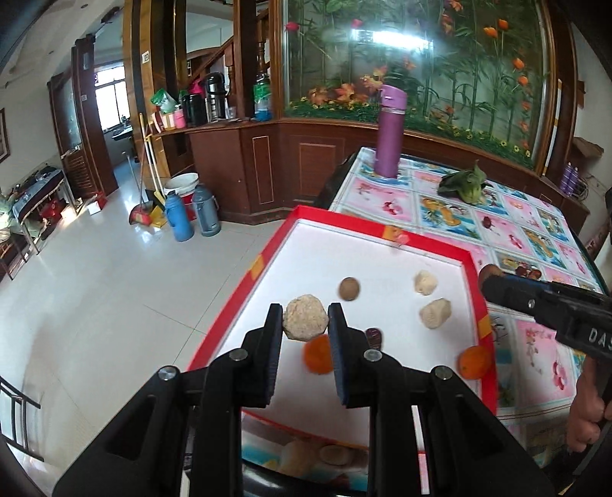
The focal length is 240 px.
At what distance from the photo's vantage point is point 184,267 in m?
1.343

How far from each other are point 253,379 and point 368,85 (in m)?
1.411

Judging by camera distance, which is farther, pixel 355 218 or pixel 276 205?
pixel 276 205

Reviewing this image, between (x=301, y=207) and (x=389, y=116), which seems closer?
(x=301, y=207)

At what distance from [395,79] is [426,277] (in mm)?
1294

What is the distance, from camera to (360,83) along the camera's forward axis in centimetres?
104.6

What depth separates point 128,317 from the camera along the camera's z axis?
103.1 cm

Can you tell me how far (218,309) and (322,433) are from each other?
1081mm

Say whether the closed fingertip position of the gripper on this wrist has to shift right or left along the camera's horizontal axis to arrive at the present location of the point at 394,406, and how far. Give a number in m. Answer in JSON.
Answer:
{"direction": "right", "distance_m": 0.026}

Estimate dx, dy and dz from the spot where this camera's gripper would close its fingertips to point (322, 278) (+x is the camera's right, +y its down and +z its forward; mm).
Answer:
(21, -5, 131)

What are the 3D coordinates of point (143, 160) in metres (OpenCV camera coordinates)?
(-1.366, -0.778, 1.553)

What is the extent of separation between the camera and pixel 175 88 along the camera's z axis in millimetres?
1373

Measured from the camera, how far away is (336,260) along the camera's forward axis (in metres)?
0.284

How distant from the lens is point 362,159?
1.895ft

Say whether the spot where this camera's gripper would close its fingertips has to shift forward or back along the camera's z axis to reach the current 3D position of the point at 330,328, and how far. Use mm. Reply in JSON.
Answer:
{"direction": "back", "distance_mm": 25}

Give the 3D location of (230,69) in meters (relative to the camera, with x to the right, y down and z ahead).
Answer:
(-0.501, -1.263, 1.201)

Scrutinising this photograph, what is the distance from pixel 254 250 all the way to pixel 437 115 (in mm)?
1409

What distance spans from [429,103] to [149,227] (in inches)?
89.13

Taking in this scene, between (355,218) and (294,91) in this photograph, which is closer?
(355,218)

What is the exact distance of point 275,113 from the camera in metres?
1.263

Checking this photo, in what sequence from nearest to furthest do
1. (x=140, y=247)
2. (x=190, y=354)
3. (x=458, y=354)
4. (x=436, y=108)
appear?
1. (x=458, y=354)
2. (x=190, y=354)
3. (x=436, y=108)
4. (x=140, y=247)

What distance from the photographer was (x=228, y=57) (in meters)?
1.159

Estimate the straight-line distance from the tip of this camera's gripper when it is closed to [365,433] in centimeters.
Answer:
11.8

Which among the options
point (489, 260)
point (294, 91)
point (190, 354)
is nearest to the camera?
point (489, 260)

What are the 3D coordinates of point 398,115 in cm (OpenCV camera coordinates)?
(21.0, -30.2, 42.5)

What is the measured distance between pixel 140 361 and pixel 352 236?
114.8 cm

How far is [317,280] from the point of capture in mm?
259
